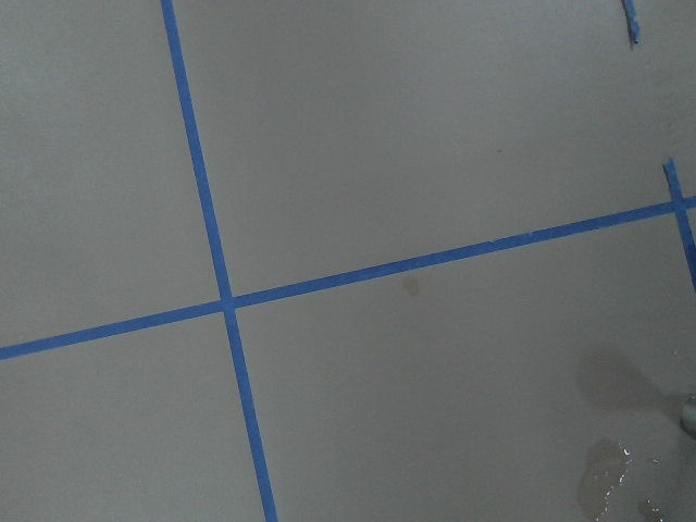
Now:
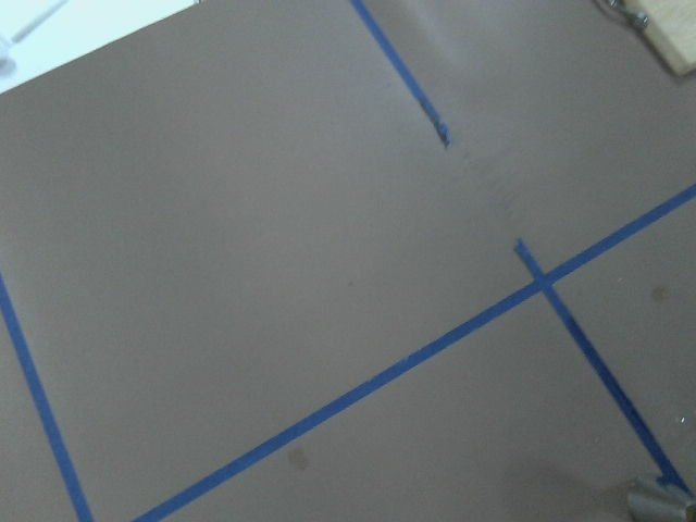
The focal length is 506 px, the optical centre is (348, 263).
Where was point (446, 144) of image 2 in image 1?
[633, 43]
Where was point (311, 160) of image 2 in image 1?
[498, 20]
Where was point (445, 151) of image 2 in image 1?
[630, 51]
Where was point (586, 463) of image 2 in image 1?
[657, 370]
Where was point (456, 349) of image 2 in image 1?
[577, 239]
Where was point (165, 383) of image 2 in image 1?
[312, 188]
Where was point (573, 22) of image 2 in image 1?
out of view
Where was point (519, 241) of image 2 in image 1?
[670, 161]
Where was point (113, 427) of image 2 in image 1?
[259, 212]
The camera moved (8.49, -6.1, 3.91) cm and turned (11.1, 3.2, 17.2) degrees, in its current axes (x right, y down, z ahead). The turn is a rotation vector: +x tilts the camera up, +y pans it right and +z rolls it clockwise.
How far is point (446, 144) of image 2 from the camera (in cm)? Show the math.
Same point in image 1: (633, 43)
Lens distortion: small
Without the rotation = (633, 43) rotated by (-11.1, -3.2, -17.2) degrees = (523, 93)
Disparity in x = 523 − 446 = 77 px
Pixels from centre = 523 − 348 = 175 px
Depth = (focal length × move right − pixels from centre × move ahead) / disparity = (506 × 8.49 − 175 × 3.91) / 77 = (4295.94 − 684.25) / 77 = 3611.69 / 77 = 46.9 cm
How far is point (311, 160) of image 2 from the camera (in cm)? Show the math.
Same point in image 1: (498, 20)
Lens distortion: small
Without the rotation = (498, 20) rotated by (-11.1, -3.2, -17.2) degrees = (401, 107)
Disparity in x = 401 − 311 = 90 px
Pixels from centre = 401 − 348 = 53 px
Depth = (focal length × move right − pixels from centre × move ahead) / disparity = (506 × 8.49 − 53 × 3.91) / 90 = (4295.94 − 207.23) / 90 = 4088.71 / 90 = 45.4 cm
